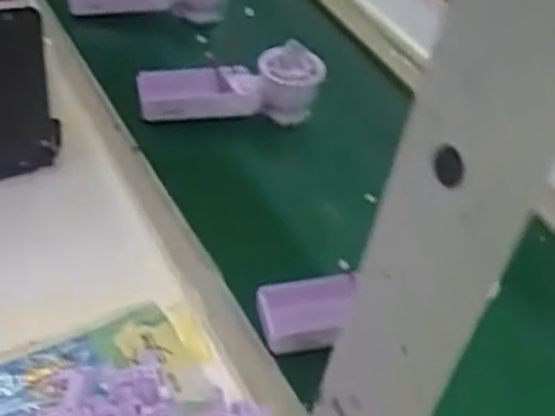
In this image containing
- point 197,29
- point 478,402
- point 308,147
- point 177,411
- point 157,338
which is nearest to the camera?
point 177,411

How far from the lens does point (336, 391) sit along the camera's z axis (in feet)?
1.310

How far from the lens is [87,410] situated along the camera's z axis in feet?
1.518

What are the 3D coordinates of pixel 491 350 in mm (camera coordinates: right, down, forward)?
(182, 121, 698)

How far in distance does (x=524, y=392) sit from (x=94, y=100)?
0.464 metres

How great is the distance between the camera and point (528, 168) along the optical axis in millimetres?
297

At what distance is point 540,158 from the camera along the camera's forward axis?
0.294m

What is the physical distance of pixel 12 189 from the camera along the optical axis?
0.638m

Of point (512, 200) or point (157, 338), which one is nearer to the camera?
point (512, 200)

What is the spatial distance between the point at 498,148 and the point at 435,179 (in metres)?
0.025

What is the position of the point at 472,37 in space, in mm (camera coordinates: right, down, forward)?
(61, -53, 262)

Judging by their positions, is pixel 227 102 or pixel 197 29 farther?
pixel 197 29

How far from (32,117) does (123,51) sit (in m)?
0.351

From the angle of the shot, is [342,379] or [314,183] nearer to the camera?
[342,379]

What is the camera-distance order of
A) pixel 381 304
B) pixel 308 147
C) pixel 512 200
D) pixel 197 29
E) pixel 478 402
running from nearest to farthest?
pixel 512 200, pixel 381 304, pixel 478 402, pixel 308 147, pixel 197 29

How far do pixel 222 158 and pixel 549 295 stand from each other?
1.094 feet

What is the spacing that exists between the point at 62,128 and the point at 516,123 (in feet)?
1.530

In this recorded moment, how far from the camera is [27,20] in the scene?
59.1 centimetres

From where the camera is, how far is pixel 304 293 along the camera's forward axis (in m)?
0.593

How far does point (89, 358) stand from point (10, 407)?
0.061 meters

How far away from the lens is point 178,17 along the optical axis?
943 mm

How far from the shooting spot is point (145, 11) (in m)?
0.939

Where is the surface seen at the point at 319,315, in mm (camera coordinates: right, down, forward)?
(31, 81, 608)
